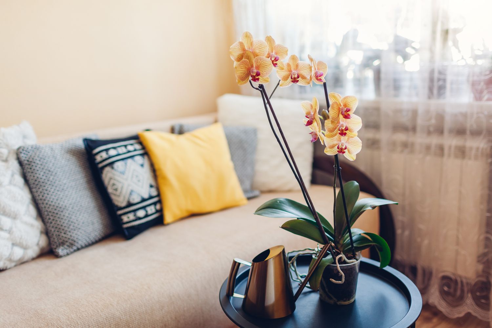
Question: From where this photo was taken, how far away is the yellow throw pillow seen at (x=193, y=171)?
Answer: 2.5 m.

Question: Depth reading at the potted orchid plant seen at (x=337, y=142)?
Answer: 1.7 m.

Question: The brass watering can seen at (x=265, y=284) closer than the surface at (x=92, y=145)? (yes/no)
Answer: Yes.

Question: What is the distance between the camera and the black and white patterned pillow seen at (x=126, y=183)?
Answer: 2.3 m.

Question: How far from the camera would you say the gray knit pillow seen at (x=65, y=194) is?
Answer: 2.2 m.

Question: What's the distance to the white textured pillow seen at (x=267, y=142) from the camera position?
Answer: 2.8 m.

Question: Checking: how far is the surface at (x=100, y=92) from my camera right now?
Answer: 2.8 m.

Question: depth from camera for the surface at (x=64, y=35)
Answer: 2.6 m.

